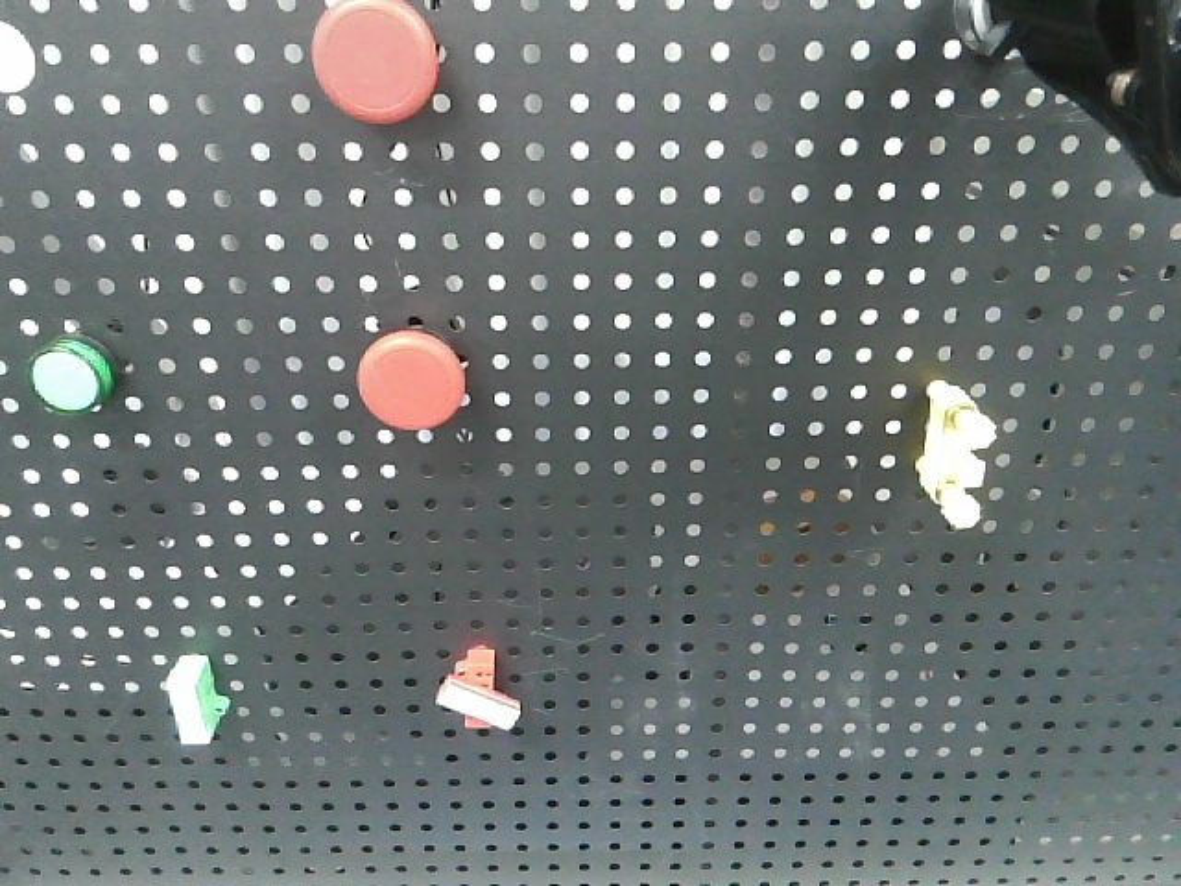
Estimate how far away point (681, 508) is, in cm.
38.3
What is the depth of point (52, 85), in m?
0.305
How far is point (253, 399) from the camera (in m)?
0.356
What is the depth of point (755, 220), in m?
0.331
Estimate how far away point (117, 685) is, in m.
0.417
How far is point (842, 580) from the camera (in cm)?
40.0
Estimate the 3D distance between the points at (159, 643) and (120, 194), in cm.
19.9
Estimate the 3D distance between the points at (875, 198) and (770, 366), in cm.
7.2
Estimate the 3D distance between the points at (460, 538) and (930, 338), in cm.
20.8
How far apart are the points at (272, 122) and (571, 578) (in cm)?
21.5
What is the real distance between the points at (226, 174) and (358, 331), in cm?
7.1
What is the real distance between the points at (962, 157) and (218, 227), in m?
0.269
